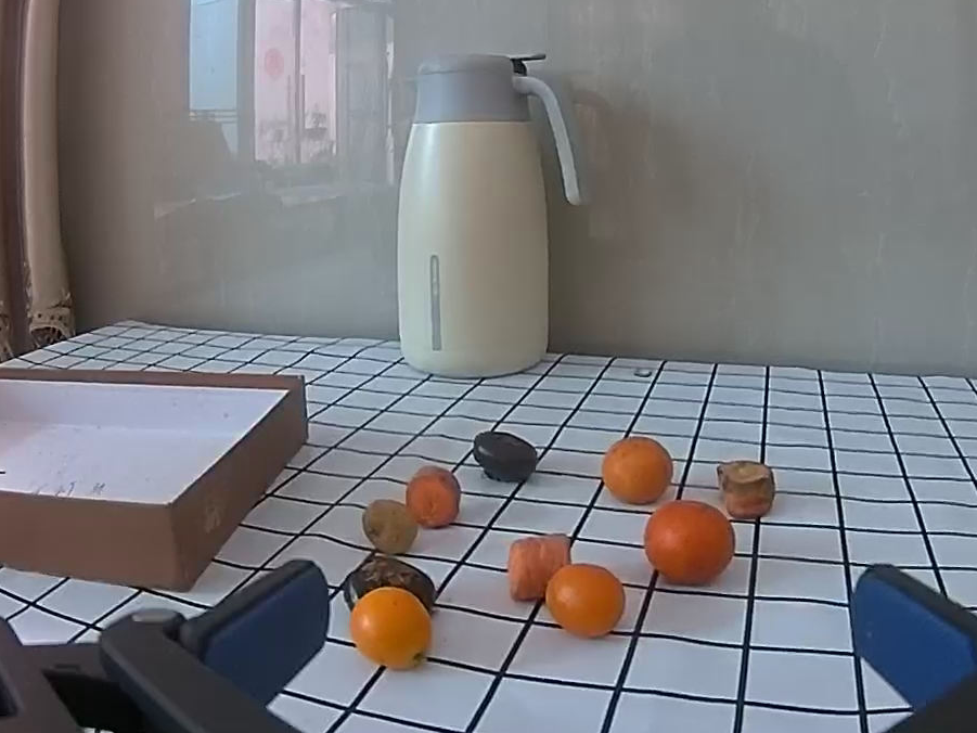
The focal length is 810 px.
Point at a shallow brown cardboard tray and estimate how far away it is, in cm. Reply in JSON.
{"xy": [165, 543], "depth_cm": 33.4}
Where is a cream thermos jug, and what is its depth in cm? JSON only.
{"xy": [472, 201], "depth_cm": 64.2}
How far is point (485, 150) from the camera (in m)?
0.637
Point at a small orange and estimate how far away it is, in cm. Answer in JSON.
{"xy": [587, 598], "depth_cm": 32.4}
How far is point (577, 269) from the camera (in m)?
0.759
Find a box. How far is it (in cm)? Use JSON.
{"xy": [99, 475], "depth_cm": 45.4}
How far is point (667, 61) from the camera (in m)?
0.691
